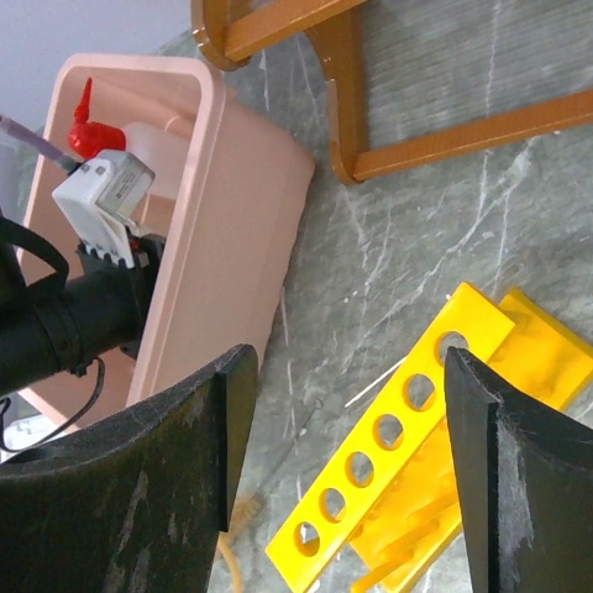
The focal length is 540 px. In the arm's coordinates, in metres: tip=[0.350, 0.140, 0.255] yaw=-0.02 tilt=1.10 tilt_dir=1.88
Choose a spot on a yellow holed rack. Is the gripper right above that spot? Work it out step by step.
Yellow holed rack: at (398, 519)
Spot straight below the gripper: (559, 364)
Gap right in the picture ≈ -0.120 m
Gap up in the picture ≈ -0.111 m
Picture right, in the arm's axes = (cos(yaw), sin(yaw)) = (cos(-0.02), sin(-0.02)) = (1.000, -0.020)
Picture up, in the arm's axes = (-sin(yaw), cos(yaw)) = (0.020, 1.000)
Move = gap right × picture right + gap up × picture up = -0.120 × (1.000, -0.020) + (-0.111) × (0.020, 1.000) = (-0.122, -0.109) m
New position = tip + move = (0.350, 0.140) + (-0.122, -0.109) = (0.228, 0.031) m
Distance to move = √((-0.122)² + (-0.109)²) = 0.164 m
Lined up (within 0.02 m)? 0.164 ≥ 0.02, so no
